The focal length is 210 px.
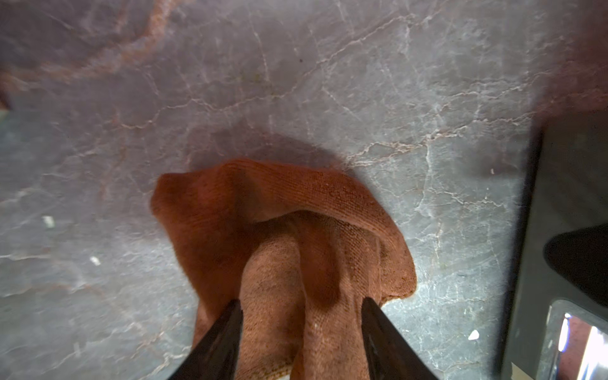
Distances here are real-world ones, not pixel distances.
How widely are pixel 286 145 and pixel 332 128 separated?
0.03 meters

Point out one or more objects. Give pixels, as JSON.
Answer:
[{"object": "rust cloth", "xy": [263, 203]}]

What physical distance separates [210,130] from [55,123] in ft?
0.24

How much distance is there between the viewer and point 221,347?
0.07 meters

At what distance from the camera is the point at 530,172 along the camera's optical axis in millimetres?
145

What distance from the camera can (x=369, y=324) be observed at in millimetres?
83

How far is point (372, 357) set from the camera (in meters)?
0.08

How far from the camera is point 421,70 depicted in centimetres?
12.2

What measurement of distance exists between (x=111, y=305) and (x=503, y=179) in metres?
0.26

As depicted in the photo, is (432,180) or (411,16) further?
(432,180)

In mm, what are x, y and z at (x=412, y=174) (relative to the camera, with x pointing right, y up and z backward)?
(70, 8, -134)

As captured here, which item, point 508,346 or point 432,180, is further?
point 508,346

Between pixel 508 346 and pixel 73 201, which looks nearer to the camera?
pixel 73 201

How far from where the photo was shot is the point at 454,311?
16.0 cm

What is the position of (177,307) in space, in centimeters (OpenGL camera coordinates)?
(-7.7, -6.9, -13.2)

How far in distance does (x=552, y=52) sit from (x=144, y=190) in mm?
252

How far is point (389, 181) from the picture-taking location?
13.3 centimetres

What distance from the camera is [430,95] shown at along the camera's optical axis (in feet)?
0.41
